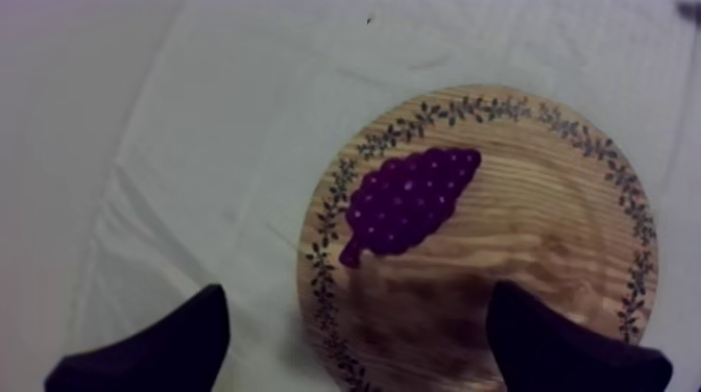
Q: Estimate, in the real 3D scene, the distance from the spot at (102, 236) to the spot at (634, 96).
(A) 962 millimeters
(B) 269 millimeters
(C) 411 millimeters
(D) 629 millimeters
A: D
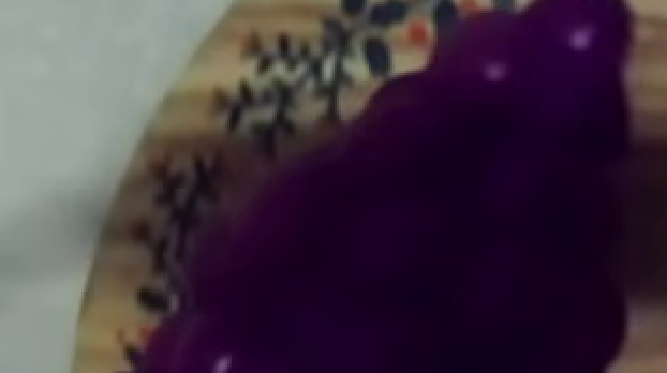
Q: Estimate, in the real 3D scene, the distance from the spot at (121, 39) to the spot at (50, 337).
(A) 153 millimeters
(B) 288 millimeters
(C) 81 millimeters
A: C
